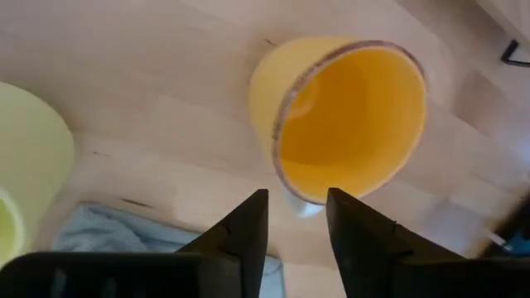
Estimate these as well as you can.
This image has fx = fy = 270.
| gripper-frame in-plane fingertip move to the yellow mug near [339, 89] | 4.3 centimeters right, 3.1 centimeters up |
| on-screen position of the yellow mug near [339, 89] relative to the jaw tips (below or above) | above |
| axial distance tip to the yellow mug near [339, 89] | 10.3 centimeters |
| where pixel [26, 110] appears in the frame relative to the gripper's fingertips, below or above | above |
